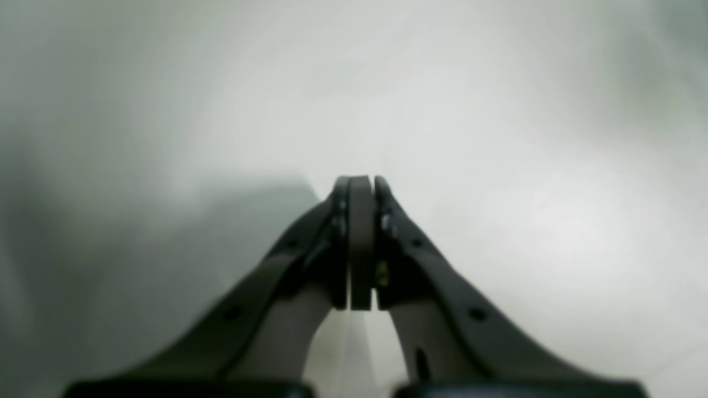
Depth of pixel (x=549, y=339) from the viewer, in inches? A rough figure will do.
6
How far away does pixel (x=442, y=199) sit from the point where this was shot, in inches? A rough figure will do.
6
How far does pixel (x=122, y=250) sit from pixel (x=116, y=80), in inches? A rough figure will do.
4
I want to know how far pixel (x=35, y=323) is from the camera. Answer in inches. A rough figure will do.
7
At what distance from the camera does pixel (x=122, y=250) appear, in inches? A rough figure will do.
7
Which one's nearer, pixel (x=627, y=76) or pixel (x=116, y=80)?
pixel (x=627, y=76)
